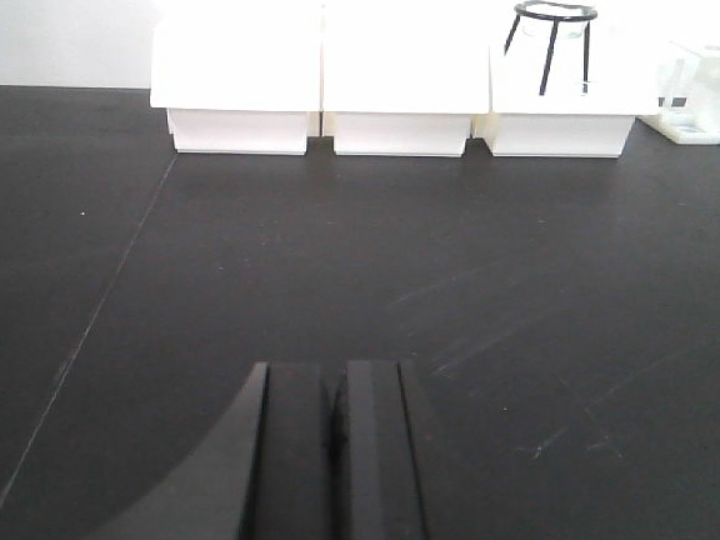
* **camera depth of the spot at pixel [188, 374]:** 0.341 metres
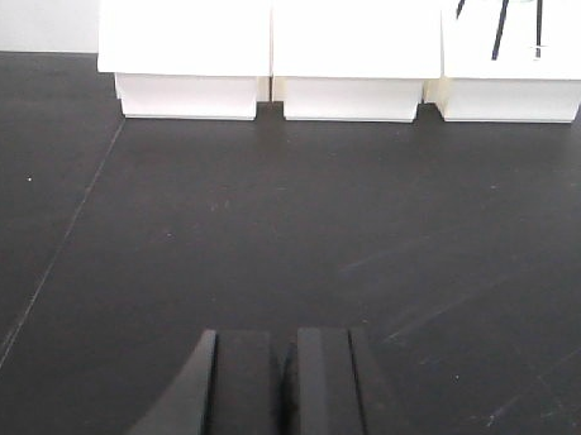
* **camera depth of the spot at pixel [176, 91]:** 0.597 metres
